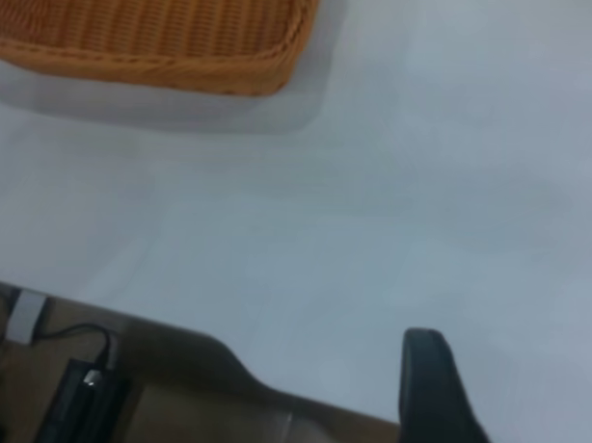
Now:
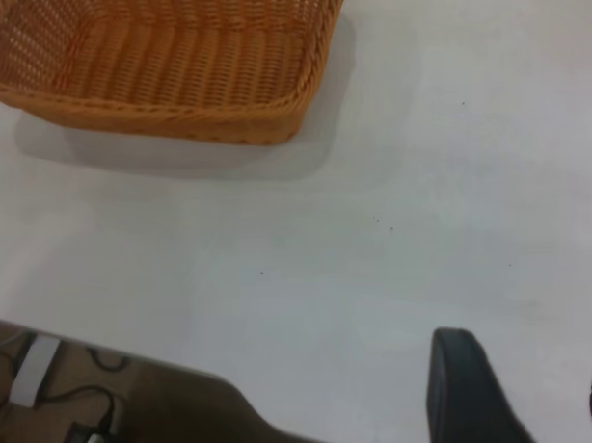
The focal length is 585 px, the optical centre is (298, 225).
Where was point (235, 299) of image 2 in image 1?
[224, 258]
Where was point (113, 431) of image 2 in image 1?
[110, 367]
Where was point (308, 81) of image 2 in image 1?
[296, 30]
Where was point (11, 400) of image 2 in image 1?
[7, 337]
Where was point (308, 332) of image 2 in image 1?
[297, 291]
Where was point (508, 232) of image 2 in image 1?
[502, 189]
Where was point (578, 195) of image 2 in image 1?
[576, 149]
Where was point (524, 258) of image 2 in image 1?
[517, 216]
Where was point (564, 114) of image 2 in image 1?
[565, 62]
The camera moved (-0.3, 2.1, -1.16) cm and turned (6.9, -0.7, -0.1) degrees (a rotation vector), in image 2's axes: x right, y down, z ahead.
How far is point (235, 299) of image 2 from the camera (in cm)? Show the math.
Match in image 1: (224, 258)
Lens distortion: small
With the camera's turn undone = (224, 258) rotated by (-6.9, 0.7, 0.1) degrees = (230, 329)
Disparity in y = 329 - 299 = 30 px
Pixels from centre = 329 - 225 = 104 px
Depth = (focal length × move down - pixels from centre × move ahead) / disparity = (585 × 2.1 - 104 × (-1.16)) / 30 = (1228.5 - (-120.64)) / 30 = 1349.14 / 30 = 45.0 cm
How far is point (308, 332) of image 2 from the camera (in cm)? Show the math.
Match in image 1: (297, 291)
Lens distortion: small
With the camera's turn undone = (297, 291) rotated by (-6.9, 0.7, 0.1) degrees = (304, 364)
Disparity in y = 364 - 332 = 32 px
Pixels from centre = 364 - 225 = 139 px
Depth = (focal length × move down - pixels from centre × move ahead) / disparity = (585 × 2.1 - 139 × (-1.16)) / 32 = (1228.5 - (-161.24)) / 32 = 1389.74 / 32 = 43.4 cm
